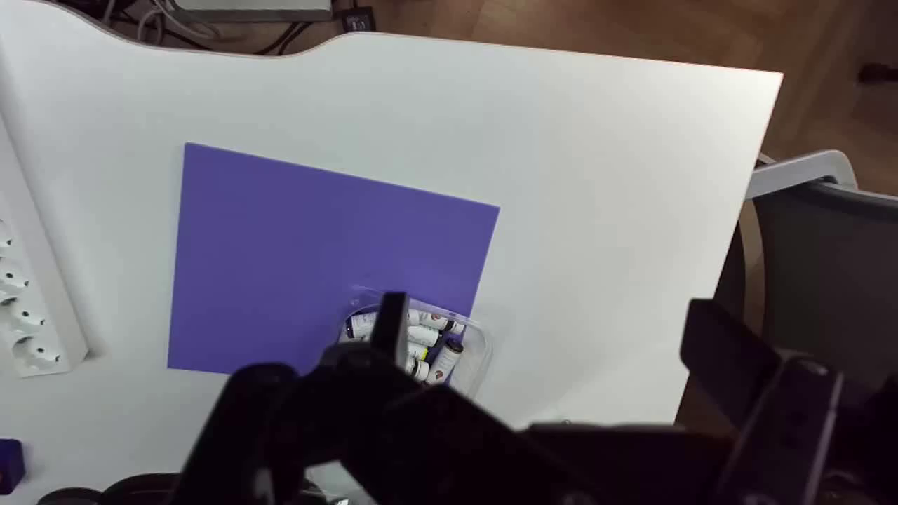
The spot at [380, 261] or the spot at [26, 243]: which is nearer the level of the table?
the spot at [380, 261]
